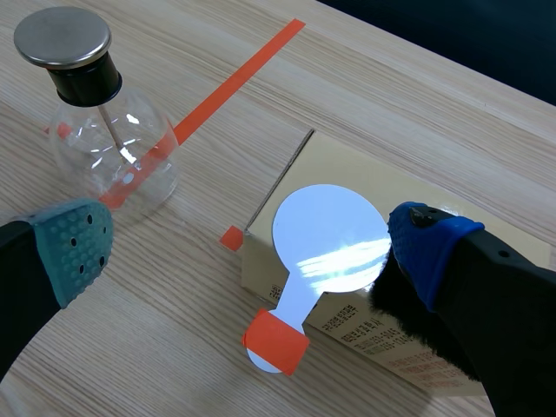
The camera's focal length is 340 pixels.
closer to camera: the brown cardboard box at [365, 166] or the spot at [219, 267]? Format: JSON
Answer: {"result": "brown cardboard box at [365, 166]"}
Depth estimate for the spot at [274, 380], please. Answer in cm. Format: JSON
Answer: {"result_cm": 25.6}
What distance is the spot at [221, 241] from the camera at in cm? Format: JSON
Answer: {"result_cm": 30.5}
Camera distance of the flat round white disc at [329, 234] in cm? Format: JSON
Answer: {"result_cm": 20.1}
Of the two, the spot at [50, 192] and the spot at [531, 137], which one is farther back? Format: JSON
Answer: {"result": "spot at [531, 137]"}
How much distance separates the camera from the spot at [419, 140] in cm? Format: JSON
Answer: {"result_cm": 39.0}
